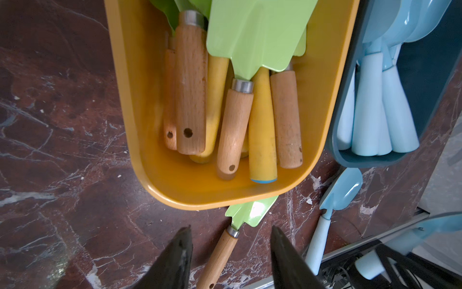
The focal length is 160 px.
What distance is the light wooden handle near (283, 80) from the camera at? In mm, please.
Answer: Estimated at 139 mm.
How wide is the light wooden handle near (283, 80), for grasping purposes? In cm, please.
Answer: About 2.2 cm.
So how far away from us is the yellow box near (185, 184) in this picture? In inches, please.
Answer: Around 5.6 in.
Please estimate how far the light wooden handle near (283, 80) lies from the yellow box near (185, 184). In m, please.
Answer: 0.120 m
